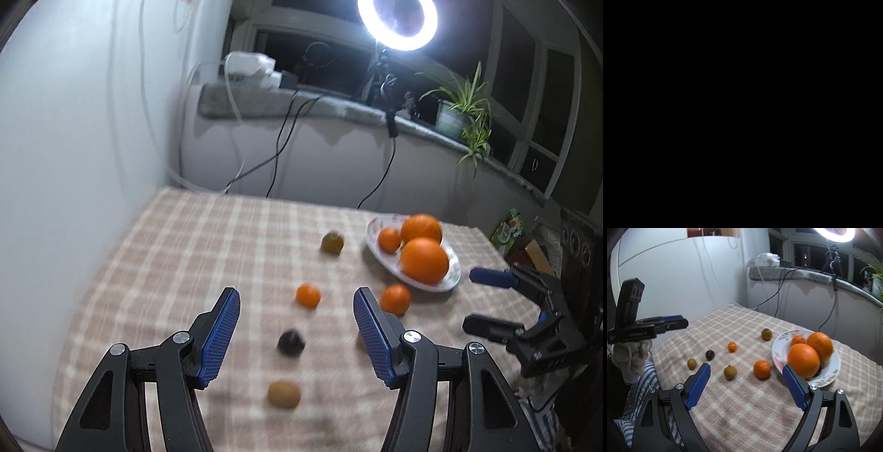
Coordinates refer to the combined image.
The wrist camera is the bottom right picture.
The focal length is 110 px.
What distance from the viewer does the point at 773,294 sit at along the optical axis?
20.36 inches

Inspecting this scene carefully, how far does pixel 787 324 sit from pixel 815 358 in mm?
226

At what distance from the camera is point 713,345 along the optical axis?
0.998 feet

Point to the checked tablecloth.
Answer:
(745, 400)

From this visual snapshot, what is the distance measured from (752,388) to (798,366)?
9.9 centimetres

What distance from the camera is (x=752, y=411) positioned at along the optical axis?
0.155 metres

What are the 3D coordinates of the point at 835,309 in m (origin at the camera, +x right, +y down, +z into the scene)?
(0.383, -0.114, 0.323)

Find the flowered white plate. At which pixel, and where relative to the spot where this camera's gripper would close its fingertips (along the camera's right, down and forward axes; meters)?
[833,374], offset (0.183, 0.044, 0.027)

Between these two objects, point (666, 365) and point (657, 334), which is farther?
point (666, 365)

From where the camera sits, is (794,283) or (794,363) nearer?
(794,363)

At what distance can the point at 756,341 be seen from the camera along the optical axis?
0.310 m

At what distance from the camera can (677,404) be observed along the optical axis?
49 millimetres

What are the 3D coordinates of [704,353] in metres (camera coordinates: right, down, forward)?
(-0.118, 0.049, 0.281)

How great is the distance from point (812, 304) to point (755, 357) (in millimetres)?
363

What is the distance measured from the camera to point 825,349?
0.565 feet

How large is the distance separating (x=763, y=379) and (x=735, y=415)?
3.70 inches

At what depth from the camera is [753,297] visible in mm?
614

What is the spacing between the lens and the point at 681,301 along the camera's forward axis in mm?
367

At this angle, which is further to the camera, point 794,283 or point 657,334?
point 794,283
